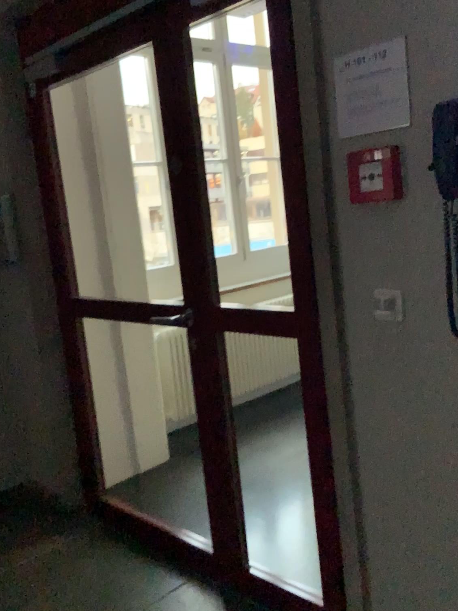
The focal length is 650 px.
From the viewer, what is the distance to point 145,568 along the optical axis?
8.84ft

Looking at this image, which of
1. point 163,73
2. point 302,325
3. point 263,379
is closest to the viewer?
point 302,325

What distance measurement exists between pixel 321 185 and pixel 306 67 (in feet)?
1.08

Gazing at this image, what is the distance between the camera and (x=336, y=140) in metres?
1.74

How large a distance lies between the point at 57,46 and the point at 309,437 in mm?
1940

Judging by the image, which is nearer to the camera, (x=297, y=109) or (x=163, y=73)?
(x=297, y=109)

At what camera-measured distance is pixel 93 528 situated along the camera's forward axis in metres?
3.09

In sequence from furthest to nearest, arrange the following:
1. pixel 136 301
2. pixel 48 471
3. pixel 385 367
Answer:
pixel 136 301
pixel 48 471
pixel 385 367

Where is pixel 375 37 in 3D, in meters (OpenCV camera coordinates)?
(0.36, -0.67, 1.59)

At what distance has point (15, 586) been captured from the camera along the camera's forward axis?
2.67 m

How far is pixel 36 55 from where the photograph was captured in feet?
9.28

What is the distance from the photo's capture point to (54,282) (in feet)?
10.1

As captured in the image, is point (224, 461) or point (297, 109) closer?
point (297, 109)

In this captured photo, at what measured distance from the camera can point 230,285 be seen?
4.65m

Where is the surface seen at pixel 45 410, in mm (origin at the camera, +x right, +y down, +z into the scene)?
(-955, 544, 3390)

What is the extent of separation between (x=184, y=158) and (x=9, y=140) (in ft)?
4.09

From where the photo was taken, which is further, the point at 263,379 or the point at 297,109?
the point at 263,379

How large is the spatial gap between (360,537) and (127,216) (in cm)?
226

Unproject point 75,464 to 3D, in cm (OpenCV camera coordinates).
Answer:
(-77, 80, 330)

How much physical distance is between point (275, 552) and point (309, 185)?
1.57 m

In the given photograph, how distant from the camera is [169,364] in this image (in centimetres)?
402

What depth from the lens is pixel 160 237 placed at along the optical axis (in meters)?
4.58

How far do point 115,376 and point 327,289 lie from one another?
6.65ft
